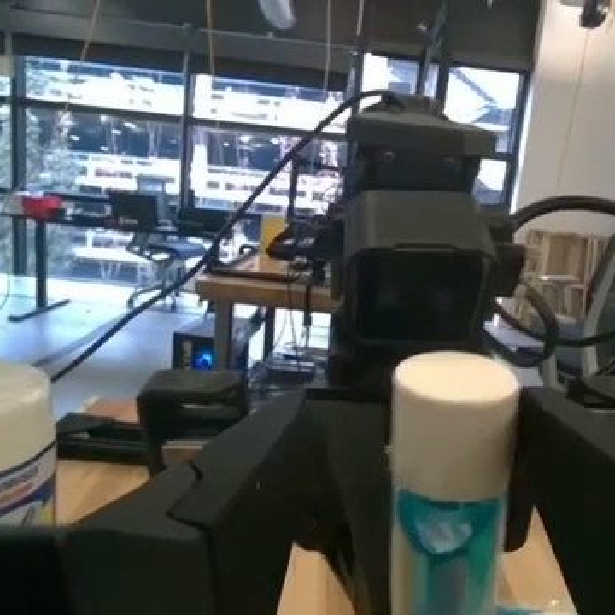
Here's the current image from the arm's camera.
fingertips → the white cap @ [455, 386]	0.6 in
